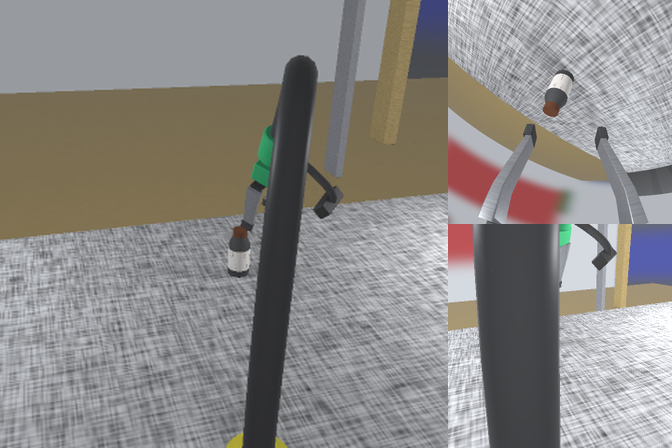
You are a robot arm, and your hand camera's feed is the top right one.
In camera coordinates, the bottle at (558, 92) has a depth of 24.2 centimeters.
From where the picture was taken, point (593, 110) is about 36.3 centimeters away.
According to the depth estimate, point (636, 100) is 28.6 centimeters from the camera.
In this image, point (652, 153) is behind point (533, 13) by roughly 29.9 centimeters.
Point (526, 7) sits 18.4 centimeters from the camera.
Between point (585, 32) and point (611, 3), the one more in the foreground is point (611, 3).
